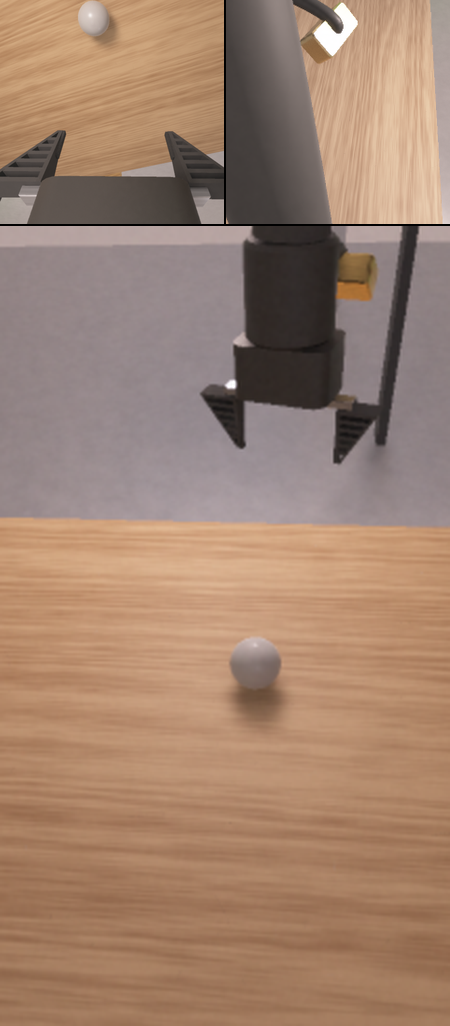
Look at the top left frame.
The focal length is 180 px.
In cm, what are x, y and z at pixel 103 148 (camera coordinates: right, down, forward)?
(-2.9, 13.2, 62.8)

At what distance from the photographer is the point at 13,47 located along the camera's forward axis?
0.385m

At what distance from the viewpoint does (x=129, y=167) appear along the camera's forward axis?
712 millimetres

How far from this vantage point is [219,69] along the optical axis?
1.393ft

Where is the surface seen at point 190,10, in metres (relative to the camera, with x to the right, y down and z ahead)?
(0.152, -0.196, 0.340)

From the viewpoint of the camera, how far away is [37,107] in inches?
19.56

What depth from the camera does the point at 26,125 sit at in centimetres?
54.4

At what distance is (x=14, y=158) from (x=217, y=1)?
2.458ft

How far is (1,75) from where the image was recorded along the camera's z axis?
43.0 cm

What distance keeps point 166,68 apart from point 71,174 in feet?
1.880

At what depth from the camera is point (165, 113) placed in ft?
1.704

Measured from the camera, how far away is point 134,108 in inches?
19.87

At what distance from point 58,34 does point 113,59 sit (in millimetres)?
126

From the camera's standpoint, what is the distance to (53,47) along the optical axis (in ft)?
1.264

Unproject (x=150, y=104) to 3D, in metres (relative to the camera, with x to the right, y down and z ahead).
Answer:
(0.110, -0.020, 0.495)
